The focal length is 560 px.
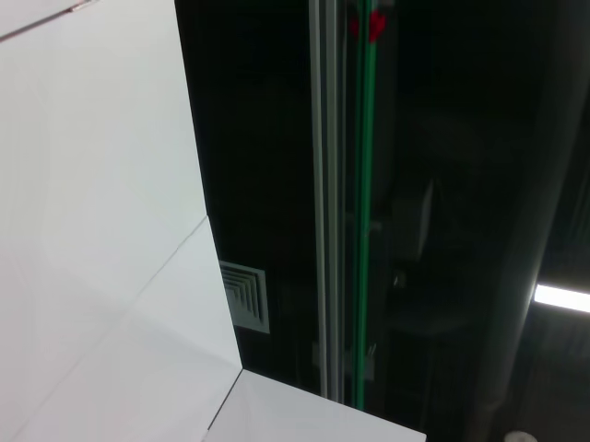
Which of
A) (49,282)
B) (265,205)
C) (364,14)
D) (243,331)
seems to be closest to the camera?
(49,282)

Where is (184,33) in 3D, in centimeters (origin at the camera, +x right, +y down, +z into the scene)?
(-42.7, -78.2, 232.0)

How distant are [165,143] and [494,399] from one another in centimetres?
294.1

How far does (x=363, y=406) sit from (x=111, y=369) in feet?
9.517

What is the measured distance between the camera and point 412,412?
3393 millimetres

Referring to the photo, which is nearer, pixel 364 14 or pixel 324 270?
pixel 364 14

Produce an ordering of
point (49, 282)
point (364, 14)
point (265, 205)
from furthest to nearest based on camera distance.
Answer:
point (265, 205) → point (364, 14) → point (49, 282)

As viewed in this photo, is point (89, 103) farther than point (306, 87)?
No

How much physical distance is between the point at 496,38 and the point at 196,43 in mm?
1183

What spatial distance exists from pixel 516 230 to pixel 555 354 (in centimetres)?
94.9

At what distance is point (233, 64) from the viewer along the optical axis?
2332mm

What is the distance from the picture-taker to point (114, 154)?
2.280 ft

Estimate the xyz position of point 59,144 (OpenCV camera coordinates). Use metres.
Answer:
(-0.246, -0.085, 0.606)

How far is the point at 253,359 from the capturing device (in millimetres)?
3302

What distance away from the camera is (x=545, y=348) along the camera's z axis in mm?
3052

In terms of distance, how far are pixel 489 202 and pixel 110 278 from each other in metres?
2.087

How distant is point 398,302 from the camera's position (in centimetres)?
294.9

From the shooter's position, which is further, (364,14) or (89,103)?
(364,14)

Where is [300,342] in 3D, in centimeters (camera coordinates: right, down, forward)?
(6.6, 65.6, 310.5)

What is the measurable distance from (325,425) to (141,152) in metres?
0.662

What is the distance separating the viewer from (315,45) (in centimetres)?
218.0

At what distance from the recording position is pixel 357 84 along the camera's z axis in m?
2.315

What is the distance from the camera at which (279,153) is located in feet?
8.113
